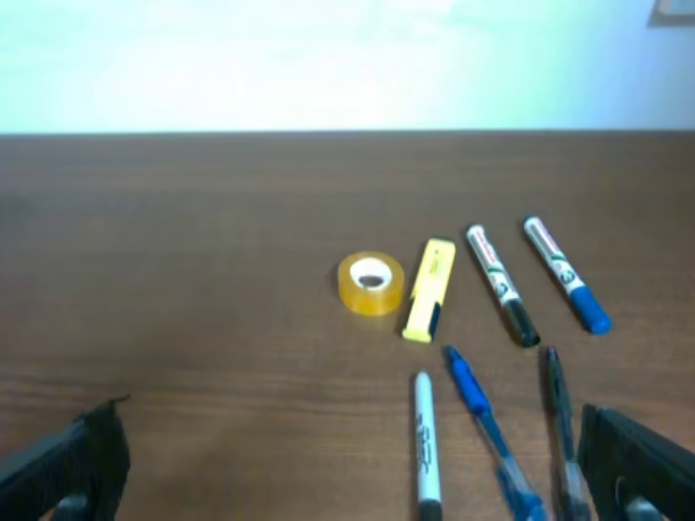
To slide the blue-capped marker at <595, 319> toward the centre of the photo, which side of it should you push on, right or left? right
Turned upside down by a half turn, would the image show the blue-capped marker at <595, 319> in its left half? yes
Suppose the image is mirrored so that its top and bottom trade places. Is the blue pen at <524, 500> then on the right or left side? right
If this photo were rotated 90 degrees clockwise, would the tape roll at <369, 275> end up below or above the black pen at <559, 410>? above
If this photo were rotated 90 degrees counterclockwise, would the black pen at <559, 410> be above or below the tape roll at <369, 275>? above
